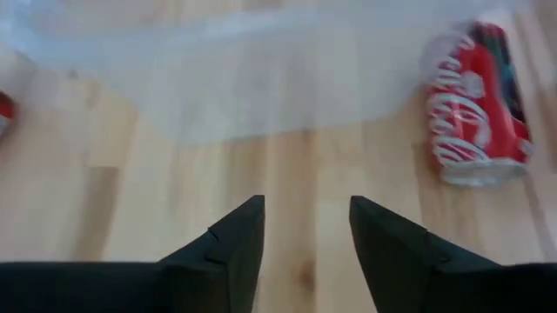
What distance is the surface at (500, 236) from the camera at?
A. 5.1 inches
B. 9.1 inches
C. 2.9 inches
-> B. 9.1 inches
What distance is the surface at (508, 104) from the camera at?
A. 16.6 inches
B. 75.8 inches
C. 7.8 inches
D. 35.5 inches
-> C. 7.8 inches
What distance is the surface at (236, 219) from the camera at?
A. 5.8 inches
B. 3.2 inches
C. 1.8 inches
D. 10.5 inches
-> B. 3.2 inches
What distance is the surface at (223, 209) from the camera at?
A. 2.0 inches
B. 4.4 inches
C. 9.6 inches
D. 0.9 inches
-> C. 9.6 inches
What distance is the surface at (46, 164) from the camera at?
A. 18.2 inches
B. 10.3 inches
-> B. 10.3 inches
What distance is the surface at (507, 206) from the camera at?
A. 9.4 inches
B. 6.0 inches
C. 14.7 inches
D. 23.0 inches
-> A. 9.4 inches
